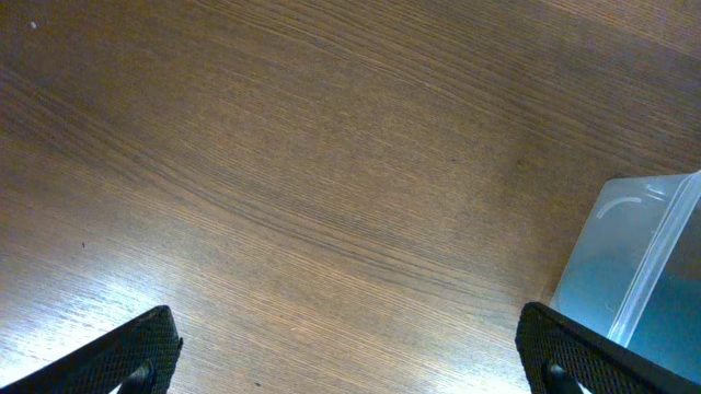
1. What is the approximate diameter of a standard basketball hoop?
A standard basketball hoop has an inside diameter of approximately 18 inches, or about 46 centimetres.
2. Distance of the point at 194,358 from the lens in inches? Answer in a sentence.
That's 13.0 inches.
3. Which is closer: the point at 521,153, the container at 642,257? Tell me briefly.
The container at 642,257, it seems.
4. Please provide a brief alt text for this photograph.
Clear plastic bin beside gripper on wooden surface
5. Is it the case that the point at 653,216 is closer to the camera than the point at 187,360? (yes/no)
Yes
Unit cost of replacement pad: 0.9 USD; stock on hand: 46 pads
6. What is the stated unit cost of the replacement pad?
0.9 USD
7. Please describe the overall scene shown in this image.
The image shows a mostly bare brown wood-grain surface with a bright patch of reflected light at the lower left. A translucent plastic container is partly visible at the right edge. Two black gripper fingers extend into view from the lower corners.
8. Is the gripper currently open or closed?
The gripper is open, with its two black fingers held well apart.
